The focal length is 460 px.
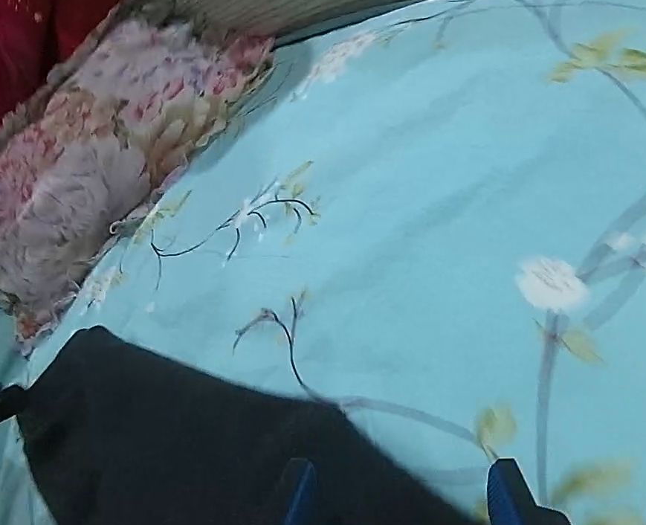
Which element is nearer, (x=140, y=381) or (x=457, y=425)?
(x=457, y=425)

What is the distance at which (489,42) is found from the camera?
0.907 feet

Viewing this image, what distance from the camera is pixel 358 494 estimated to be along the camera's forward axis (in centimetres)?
16.2

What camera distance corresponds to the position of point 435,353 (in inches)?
7.49

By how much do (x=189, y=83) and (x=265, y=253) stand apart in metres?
0.294

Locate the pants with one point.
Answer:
[256,494]

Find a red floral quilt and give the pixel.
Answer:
(11, 33)

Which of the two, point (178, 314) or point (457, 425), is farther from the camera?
point (178, 314)

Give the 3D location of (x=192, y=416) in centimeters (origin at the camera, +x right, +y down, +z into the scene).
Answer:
(-7.5, 8.2, 23.8)

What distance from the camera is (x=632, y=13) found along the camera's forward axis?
0.217 m

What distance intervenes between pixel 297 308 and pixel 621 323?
16.4 centimetres

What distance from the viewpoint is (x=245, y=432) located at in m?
0.212

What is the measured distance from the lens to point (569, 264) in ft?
0.595

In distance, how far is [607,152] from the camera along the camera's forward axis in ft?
0.652

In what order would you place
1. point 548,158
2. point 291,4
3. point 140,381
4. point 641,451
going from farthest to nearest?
point 291,4
point 140,381
point 548,158
point 641,451

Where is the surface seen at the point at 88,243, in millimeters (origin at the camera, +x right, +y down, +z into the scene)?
(-254, -31, 449)

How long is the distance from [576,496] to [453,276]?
11.5cm

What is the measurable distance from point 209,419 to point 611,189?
238 millimetres

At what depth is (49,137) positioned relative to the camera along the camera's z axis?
442mm
